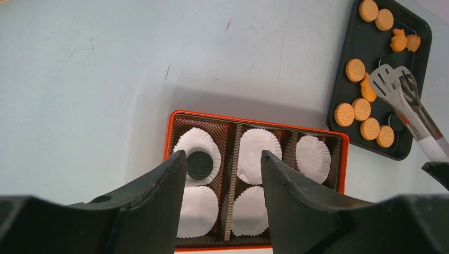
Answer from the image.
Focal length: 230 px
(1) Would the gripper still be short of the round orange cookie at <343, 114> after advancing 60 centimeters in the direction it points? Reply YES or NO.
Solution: NO
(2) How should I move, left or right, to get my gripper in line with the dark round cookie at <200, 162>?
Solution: left
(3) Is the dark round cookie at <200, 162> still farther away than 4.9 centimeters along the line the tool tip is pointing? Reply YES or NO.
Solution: YES
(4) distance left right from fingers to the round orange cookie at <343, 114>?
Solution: right: 24.6 centimeters
